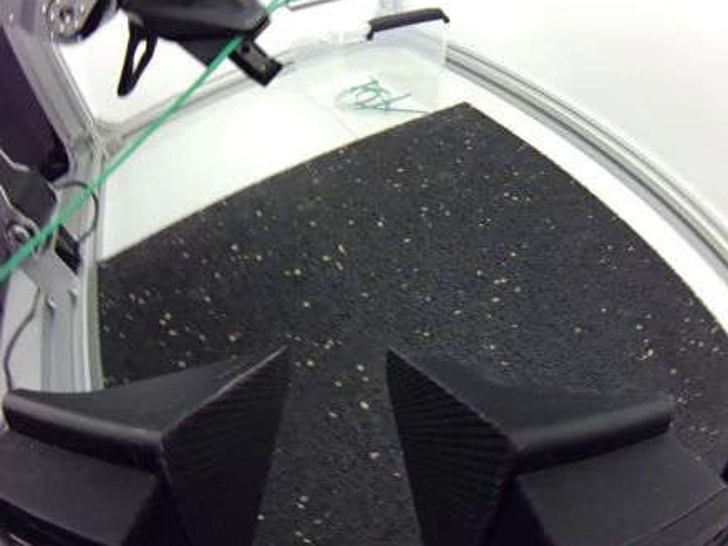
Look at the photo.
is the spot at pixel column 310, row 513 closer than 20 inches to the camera Yes.
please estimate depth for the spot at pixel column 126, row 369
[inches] 13 inches.
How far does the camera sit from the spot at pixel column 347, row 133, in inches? 21 inches.
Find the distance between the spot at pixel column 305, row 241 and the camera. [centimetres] 39 centimetres.
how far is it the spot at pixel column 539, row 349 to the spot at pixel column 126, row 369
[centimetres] 39 centimetres.
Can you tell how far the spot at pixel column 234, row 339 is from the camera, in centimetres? 33 centimetres.
